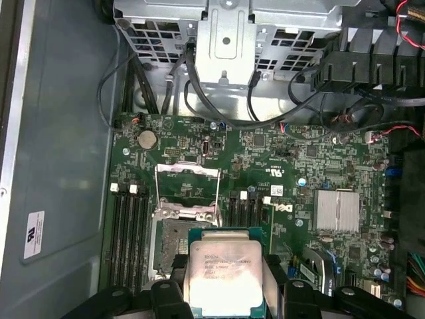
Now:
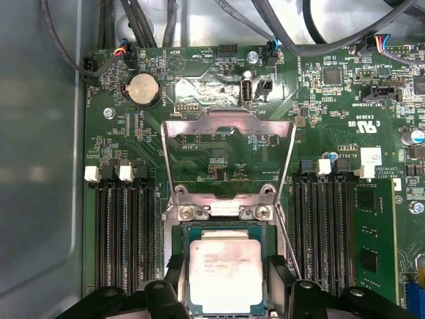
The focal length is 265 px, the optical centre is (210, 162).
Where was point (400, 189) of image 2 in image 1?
[291, 211]
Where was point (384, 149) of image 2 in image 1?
[285, 186]
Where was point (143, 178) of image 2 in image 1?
[143, 192]
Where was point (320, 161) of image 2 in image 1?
[241, 192]
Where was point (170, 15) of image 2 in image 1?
[168, 91]
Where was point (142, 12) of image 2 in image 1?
[151, 88]
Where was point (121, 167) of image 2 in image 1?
[131, 185]
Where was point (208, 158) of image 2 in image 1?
[181, 183]
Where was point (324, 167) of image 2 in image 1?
[243, 195]
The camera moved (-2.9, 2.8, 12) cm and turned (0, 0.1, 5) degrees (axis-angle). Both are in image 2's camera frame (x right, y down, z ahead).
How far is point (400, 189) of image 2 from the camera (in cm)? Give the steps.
In image 1: (291, 211)
Lens distortion: small
With the camera's turn undone = (291, 211) rotated by (0, -0.1, -5) degrees = (294, 204)
Shift in x = 294 - 400 = -106 px
Pixels from centre = 294 - 210 = 84 px
Depth = (focal length * move right - pixels from centre * move ahead) / shift = (265 * (-2.9) - 84 * 12) / (-106) = (-768.5 - 1008) / (-106) = -1776.5 / (-106) = 16.8 cm
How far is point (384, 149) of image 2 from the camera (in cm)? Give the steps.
In image 1: (285, 186)
Lens distortion: small
With the camera's turn undone = (285, 186) rotated by (0, -0.1, -5) degrees = (286, 179)
Shift in x = 286 - 384 = -98 px
Pixels from centre = 286 - 210 = 76 px
Depth = (focal length * move right - pixels from centre * move ahead) / shift = (265 * (-2.9) - 76 * 12) / (-98) = (-768.5 - 912) / (-98) = -1680.5 / (-98) = 17.1 cm
